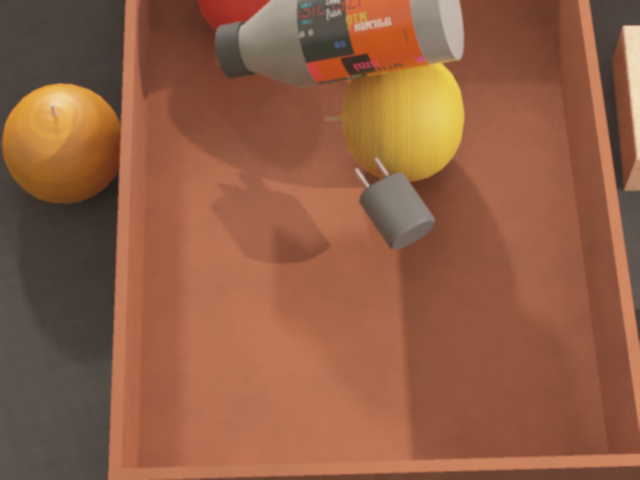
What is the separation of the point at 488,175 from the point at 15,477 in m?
0.316

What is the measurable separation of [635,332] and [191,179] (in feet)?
0.899

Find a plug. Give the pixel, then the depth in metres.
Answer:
(395, 208), 0.781 metres

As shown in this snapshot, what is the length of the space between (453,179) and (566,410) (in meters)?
0.153

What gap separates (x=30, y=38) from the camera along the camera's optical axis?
0.899m

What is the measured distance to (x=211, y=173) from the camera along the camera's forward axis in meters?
0.852

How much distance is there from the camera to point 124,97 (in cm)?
79.1

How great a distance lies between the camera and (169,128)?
2.842 feet

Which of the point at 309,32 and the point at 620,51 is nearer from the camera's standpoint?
the point at 309,32

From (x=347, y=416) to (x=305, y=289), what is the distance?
3.10 inches

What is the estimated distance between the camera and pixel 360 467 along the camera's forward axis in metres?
0.694

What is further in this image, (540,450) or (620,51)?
(620,51)

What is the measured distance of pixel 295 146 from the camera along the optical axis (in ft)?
2.825

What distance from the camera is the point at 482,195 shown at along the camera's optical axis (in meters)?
0.847

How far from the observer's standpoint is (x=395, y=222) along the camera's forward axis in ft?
2.552

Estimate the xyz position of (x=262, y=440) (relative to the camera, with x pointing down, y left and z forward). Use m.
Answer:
(0.106, 0.030, 0.776)

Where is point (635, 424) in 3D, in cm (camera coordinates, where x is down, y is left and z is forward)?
(9.0, -15.3, 71.2)
